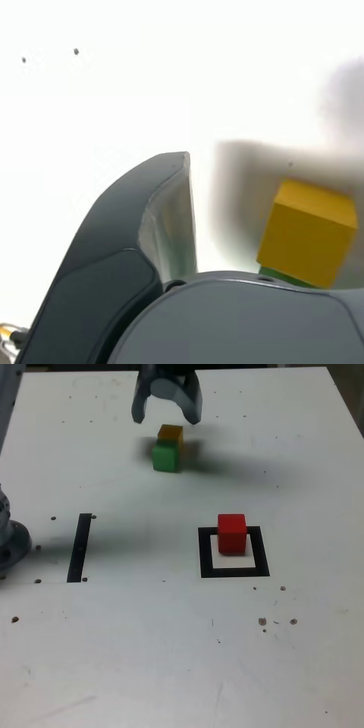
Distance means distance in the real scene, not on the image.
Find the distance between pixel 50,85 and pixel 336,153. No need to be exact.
about 22 centimeters
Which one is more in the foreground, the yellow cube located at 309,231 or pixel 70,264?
pixel 70,264
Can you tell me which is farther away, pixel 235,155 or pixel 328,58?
pixel 235,155
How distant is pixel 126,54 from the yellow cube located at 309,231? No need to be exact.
about 16 centimeters
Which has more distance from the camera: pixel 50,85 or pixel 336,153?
pixel 50,85
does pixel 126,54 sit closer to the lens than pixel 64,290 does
no
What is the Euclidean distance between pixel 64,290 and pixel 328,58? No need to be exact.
about 16 centimeters
